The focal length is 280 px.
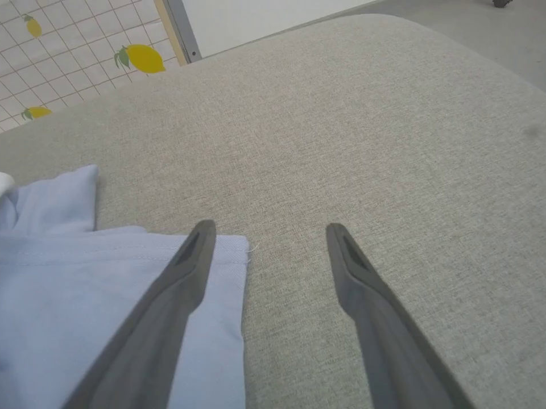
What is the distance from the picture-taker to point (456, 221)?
16.9 centimetres

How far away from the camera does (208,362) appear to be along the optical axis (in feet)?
0.449

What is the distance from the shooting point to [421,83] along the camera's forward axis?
0.833 ft

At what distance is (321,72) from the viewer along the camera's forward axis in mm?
280

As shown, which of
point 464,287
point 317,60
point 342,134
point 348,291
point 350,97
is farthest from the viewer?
point 317,60

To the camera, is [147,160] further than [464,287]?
Yes

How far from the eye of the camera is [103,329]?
0.149 metres

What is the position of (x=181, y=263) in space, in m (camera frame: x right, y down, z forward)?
(-0.028, 0.018, 0.086)

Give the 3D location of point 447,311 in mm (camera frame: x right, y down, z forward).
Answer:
(88, 54, 142)

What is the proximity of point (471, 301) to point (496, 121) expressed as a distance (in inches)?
6.01

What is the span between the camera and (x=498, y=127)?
0.699ft

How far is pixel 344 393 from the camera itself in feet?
0.416

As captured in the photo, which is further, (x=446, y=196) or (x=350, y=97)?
(x=350, y=97)

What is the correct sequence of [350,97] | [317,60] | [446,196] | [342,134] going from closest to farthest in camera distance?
[446,196]
[342,134]
[350,97]
[317,60]

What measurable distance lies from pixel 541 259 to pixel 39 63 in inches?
35.70

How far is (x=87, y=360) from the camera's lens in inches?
5.50

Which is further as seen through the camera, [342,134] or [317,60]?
[317,60]

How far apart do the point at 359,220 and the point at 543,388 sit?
4.40 inches

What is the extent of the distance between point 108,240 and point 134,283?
3.8 cm

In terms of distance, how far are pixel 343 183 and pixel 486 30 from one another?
1.043 metres

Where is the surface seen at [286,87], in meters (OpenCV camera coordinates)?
(0.014, -0.113, 0.270)

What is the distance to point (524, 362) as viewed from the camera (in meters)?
0.128

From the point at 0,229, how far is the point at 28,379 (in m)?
0.119
